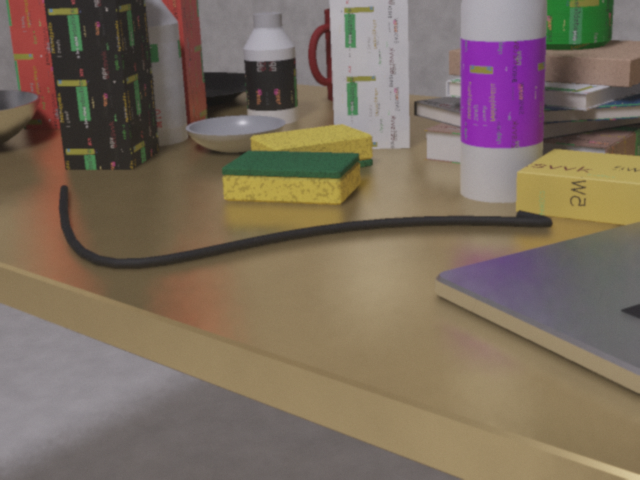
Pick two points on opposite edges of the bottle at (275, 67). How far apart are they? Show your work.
Physical size: about 5.2 cm
Edges: (245, 69), (295, 66)
Size in the image = sqrt((295 - 245)^2 + (69 - 66)^2) = 50 px
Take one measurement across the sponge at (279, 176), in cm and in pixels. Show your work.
Physical size: about 10.4 cm
Edges: (224, 175), (359, 179)
Size in the image = sqrt((359 - 224)^2 + (179 - 175)^2) = 135 px
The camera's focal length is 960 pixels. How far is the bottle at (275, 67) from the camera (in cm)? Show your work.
Depth = focal length * physical size / size in the image = 960 * 5.2 / 50 = 99.8 cm
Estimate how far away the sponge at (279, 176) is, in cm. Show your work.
Depth = focal length * physical size / size in the image = 960 * 10.4 / 135 = 74.0 cm
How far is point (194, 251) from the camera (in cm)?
59.6
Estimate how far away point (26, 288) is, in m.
0.595
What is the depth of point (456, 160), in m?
0.814
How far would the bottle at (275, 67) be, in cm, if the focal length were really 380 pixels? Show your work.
Depth = focal length * physical size / size in the image = 380 * 5.2 / 50 = 39.5 cm
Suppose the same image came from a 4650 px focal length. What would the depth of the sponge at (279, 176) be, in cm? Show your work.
Depth = focal length * physical size / size in the image = 4650 * 10.4 / 135 = 358.2 cm
